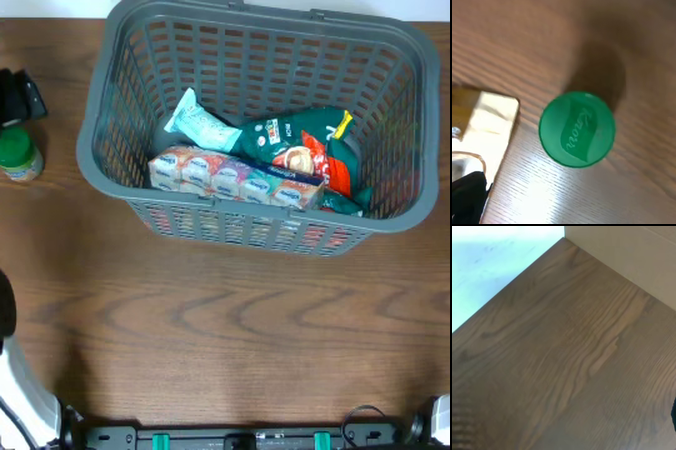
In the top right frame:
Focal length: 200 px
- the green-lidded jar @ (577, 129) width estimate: 2.5 inches
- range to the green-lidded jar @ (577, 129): 6.7 inches
